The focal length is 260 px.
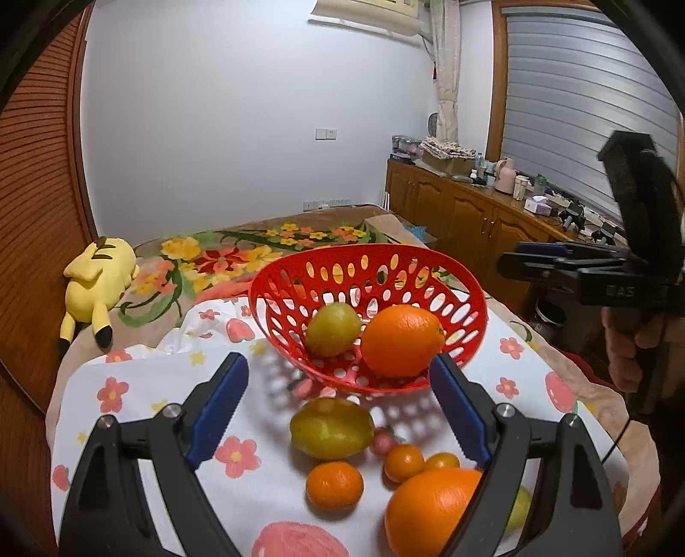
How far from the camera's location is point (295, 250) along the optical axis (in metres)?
1.130

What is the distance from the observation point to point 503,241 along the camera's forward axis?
4.190 feet

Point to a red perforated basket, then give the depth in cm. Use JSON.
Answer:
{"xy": [471, 295], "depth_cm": 27.5}

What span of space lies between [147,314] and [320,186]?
174.4 centimetres

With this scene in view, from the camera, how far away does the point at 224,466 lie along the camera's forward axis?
0.603ft

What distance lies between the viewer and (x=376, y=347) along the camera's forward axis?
254 millimetres

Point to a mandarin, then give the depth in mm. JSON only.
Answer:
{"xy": [334, 486], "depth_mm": 154}

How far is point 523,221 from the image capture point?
1.124 metres

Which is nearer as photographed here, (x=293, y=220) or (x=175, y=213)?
(x=293, y=220)

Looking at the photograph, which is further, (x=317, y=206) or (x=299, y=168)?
(x=317, y=206)

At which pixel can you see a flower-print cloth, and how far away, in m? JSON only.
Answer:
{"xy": [141, 385], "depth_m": 0.236}

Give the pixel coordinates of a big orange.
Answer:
[432, 510]

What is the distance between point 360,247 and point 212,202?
185.5cm

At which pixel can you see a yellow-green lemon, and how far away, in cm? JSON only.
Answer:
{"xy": [333, 329], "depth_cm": 28.5}

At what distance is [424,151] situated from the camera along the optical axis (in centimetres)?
168.9

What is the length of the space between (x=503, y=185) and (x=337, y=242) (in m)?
1.206

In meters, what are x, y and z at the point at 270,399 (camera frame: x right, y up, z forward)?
(-0.074, -0.124, 0.256)

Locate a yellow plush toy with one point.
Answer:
[96, 278]

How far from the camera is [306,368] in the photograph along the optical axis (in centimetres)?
17.8

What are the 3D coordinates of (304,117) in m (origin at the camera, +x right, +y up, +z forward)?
(-0.276, 1.272, 1.708)

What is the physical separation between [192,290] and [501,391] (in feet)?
3.123

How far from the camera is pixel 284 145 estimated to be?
1786 mm

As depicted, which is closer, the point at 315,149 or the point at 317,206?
the point at 315,149
